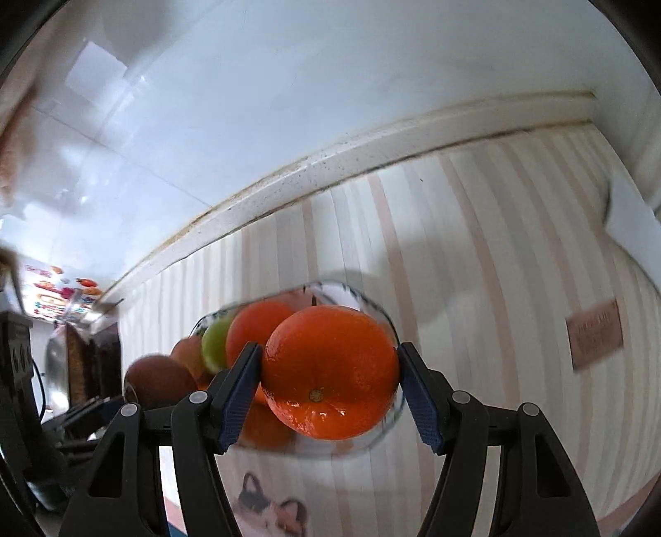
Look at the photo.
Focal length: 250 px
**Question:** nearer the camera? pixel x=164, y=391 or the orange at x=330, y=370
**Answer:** The orange at x=330, y=370.

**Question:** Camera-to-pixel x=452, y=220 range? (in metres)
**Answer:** About 0.212 m.

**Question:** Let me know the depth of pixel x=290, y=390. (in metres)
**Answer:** About 0.095 m.

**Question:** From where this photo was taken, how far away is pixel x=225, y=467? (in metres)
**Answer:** About 0.251 m.

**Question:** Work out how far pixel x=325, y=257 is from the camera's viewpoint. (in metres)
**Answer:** About 0.261 m.

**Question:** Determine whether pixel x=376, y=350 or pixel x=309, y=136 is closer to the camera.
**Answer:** Pixel x=376, y=350.

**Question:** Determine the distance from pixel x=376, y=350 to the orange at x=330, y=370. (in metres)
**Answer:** About 0.020 m.

